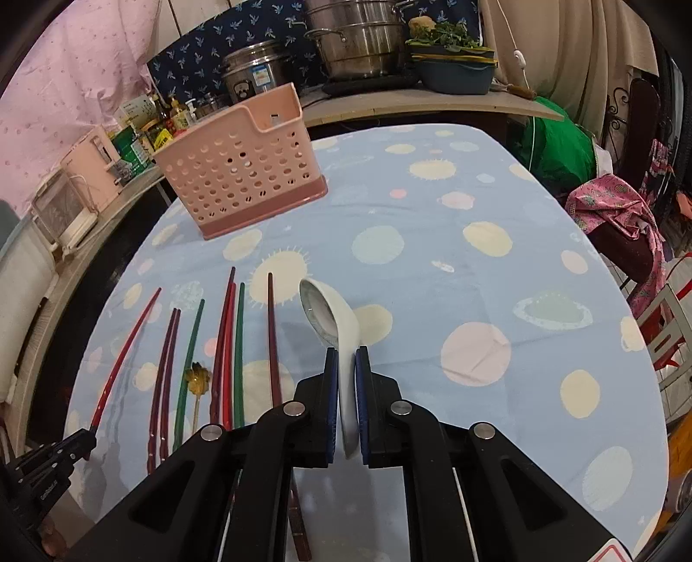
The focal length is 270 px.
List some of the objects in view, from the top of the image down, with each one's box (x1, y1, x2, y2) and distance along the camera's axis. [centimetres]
- blue plastic basin: [415, 60, 495, 95], 47.1 cm
- pink plastic basket: [155, 83, 327, 239], 26.9 cm
- dark brown chopstick: [268, 272, 283, 407], 17.2 cm
- green chopstick: [233, 283, 245, 428], 17.1 cm
- green chopstick: [173, 299, 205, 451], 18.1 cm

